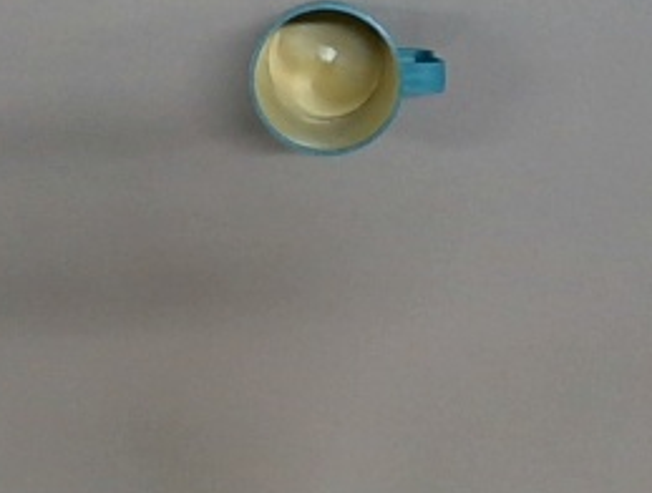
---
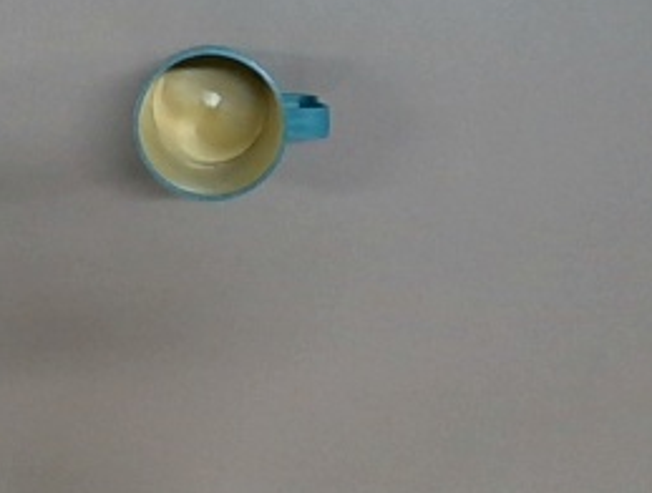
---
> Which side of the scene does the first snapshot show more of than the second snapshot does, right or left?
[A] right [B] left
B
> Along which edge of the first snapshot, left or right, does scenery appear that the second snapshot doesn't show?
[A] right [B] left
B
